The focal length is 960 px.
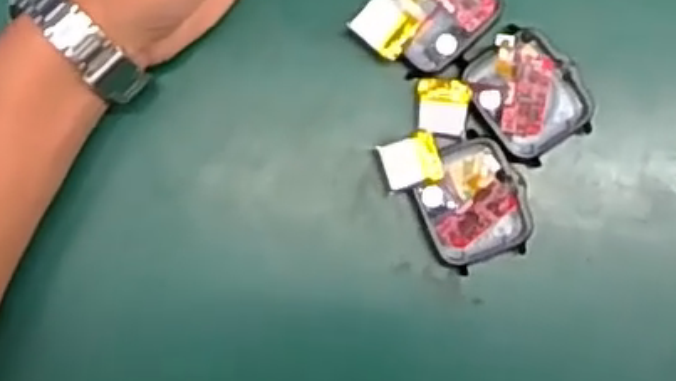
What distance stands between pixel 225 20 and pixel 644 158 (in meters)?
0.17

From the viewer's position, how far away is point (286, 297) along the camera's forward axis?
0.38 metres

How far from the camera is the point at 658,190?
0.38 metres

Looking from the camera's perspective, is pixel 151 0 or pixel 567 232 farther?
pixel 567 232

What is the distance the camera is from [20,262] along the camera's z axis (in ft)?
1.17

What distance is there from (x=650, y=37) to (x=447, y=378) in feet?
0.50

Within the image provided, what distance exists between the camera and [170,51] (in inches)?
13.96

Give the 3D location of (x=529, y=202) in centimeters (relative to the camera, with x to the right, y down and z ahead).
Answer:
(7.0, 0.4, 37.3)

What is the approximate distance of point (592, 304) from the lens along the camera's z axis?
37.8 cm

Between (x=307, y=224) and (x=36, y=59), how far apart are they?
0.12 metres

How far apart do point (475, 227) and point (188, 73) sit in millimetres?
123

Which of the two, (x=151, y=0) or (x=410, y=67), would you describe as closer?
(x=151, y=0)

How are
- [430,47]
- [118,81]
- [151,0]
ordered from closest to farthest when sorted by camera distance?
[151,0] → [118,81] → [430,47]

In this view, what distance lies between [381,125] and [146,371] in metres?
0.13

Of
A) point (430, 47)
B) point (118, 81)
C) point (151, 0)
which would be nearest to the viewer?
point (151, 0)

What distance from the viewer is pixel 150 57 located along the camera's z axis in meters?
0.35

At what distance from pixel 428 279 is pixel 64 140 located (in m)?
0.15

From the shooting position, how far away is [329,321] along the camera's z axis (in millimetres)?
379

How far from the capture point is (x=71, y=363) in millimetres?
365

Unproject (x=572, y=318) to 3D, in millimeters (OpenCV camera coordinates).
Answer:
(86, 47, 376)

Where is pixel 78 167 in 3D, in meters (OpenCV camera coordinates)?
(-0.100, -0.009, 0.361)

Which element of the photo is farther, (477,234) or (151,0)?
(477,234)

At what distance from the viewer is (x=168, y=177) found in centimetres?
37.0
